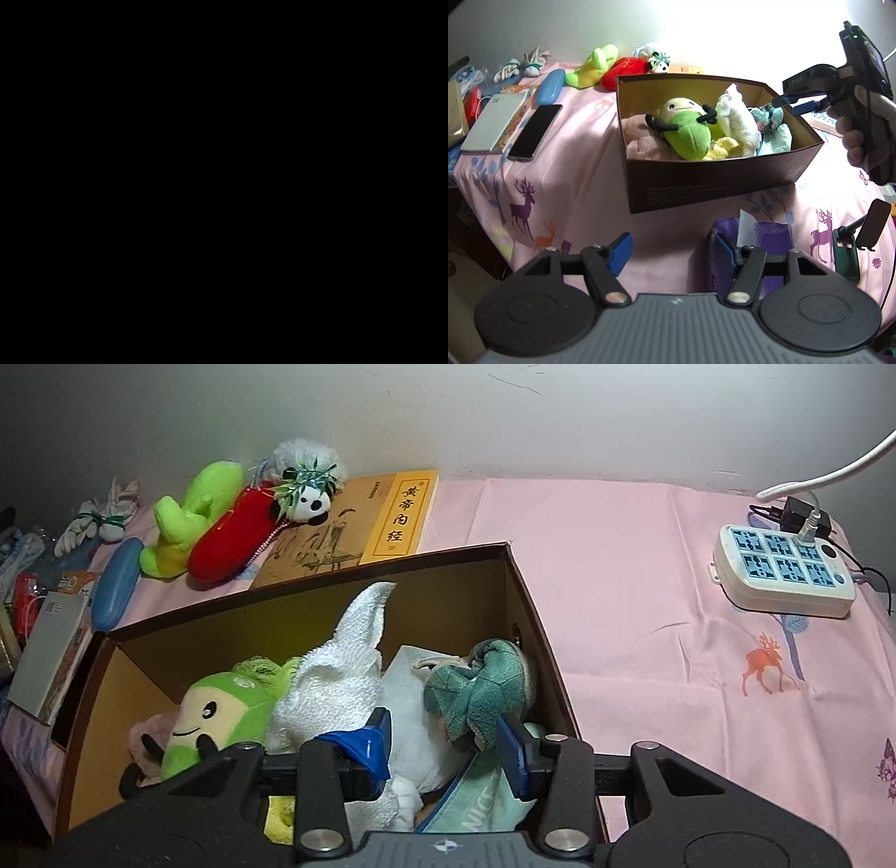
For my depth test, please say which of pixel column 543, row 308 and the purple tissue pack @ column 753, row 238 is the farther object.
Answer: the purple tissue pack @ column 753, row 238
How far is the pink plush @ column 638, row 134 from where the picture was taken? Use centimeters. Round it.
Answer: 31 cm
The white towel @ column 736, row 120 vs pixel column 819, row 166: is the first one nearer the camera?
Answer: yes
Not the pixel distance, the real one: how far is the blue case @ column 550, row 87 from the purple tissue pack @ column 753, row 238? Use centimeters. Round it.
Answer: 56 cm
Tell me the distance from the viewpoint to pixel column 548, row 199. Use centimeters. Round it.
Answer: 32 cm
